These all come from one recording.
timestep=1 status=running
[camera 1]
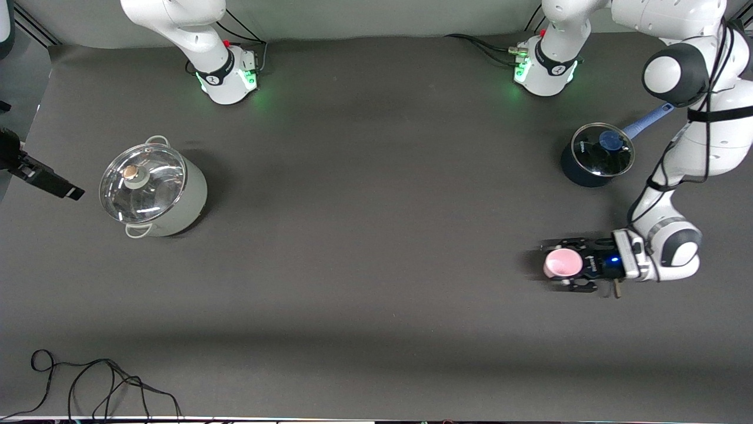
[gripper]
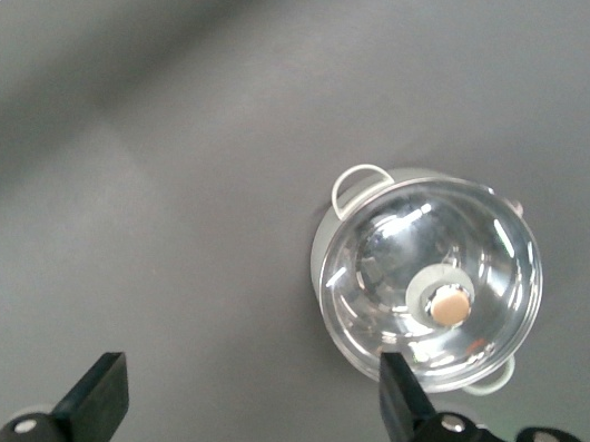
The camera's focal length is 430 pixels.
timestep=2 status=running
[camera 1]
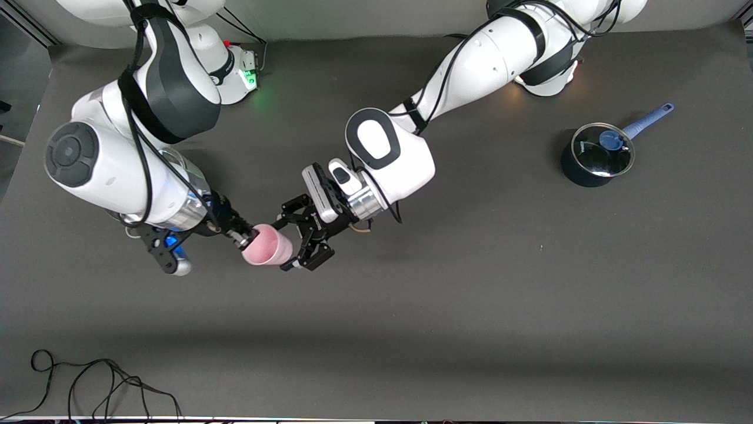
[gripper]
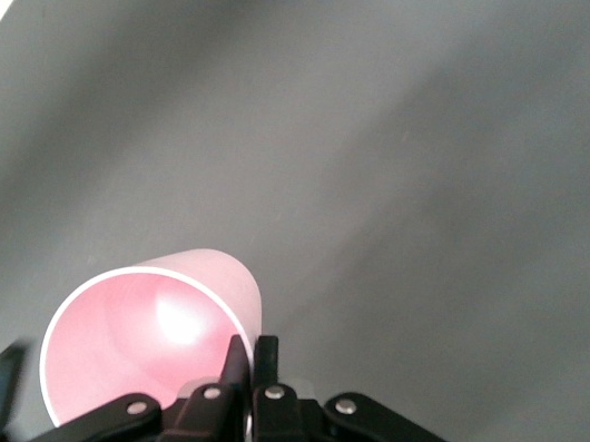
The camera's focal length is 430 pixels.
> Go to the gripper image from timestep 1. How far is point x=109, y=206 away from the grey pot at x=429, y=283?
42.2 centimeters
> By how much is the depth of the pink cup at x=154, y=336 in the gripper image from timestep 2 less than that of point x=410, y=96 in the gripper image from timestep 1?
36.6 centimeters
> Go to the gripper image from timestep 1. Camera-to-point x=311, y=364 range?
62.5 centimeters
